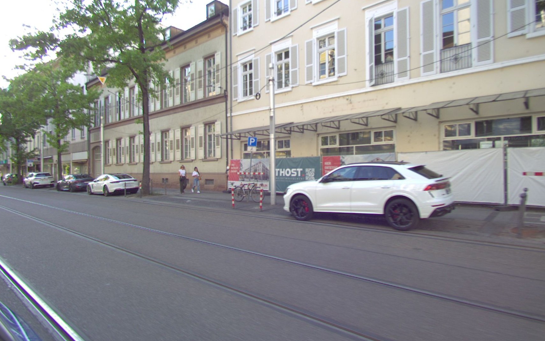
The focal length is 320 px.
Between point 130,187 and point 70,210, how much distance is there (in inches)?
296

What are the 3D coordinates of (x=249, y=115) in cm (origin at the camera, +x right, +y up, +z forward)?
(-141, 319, 1903)

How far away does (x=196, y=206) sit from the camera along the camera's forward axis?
14071mm

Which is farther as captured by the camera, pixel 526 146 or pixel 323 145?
pixel 323 145

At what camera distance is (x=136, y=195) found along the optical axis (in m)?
19.6

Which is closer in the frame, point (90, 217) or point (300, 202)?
point (300, 202)

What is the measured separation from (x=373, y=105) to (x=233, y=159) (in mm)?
9391

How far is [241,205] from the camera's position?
43.1ft

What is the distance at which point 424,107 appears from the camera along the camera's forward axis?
12513mm

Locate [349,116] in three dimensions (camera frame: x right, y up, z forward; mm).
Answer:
(3569, 2406, 14686)

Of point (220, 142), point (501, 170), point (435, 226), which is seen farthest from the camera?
point (220, 142)

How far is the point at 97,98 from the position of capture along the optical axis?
3088 centimetres

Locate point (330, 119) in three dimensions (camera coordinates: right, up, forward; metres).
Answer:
(2.76, 2.39, 15.16)

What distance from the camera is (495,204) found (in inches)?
433

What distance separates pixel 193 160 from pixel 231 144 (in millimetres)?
4221

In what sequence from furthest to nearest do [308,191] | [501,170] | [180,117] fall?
[180,117] > [501,170] > [308,191]

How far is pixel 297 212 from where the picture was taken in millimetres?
9852

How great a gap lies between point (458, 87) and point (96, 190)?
21.4 m

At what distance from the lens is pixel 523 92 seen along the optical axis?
10521 mm

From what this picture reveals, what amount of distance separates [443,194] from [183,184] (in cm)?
1572

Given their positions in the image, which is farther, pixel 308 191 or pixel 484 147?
pixel 484 147

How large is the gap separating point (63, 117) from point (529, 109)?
35.7 meters

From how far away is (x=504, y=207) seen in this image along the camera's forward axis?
10.1m
